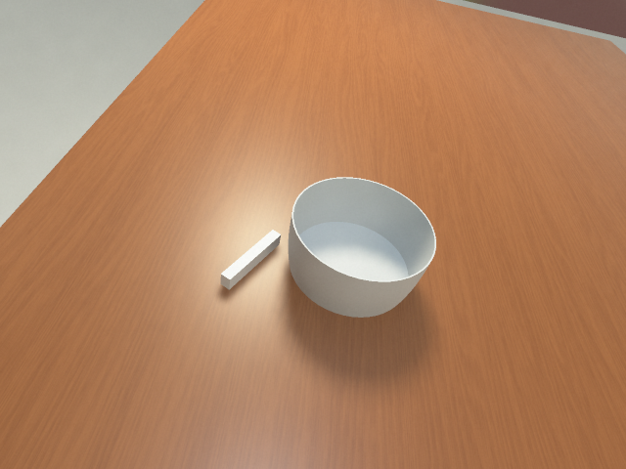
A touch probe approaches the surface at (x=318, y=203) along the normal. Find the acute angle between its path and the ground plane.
Approx. 5°.
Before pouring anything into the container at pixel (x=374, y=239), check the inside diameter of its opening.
Approx. 11.0 cm.
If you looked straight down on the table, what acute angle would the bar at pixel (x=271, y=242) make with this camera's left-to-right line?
Approx. 57°.
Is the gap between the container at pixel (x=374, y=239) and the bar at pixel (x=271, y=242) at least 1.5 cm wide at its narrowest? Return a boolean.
False
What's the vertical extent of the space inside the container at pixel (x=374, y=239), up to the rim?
Approx. 4.7 cm.
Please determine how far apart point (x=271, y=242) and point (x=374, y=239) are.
Approx. 9.7 cm.
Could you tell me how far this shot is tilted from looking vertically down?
Approx. 46°.
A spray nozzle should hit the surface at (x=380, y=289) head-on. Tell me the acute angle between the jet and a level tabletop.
Approx. 1°.
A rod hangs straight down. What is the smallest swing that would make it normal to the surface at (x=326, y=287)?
Approx. 86°.
